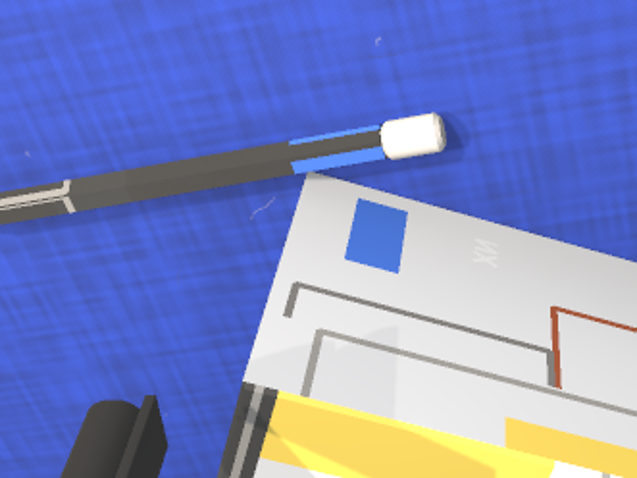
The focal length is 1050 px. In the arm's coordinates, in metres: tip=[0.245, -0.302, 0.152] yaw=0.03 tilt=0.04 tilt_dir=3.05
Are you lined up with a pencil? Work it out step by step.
Pencil: pixel (197, 174)
Where the gripper would land: (446, 142)
Offset right in the image: about -0.052 m
Offset up in the image: about -0.003 m
Image right, in the arm's axes = (cos(yaw), sin(yaw)) = (cos(0.03), sin(0.03)) = (1.000, 0.030)
Image up, in the arm's axes = (-sin(yaw), cos(yaw)) = (-0.030, 1.000)
Move = offset right * image right + offset up * image up = -0.052 * (1.000, 0.030) + (-0.003) * (-0.030, 1.000) = (-0.052, -0.005) m
New position = tip + move = (0.245, -0.302) + (-0.052, -0.005) = (0.193, -0.307) m
Length of the move = sqrt((-0.052)^2 + (-0.005)^2) = 0.052 m
Lined up (within 0.02 m)? 0.052 >= 0.02, so no
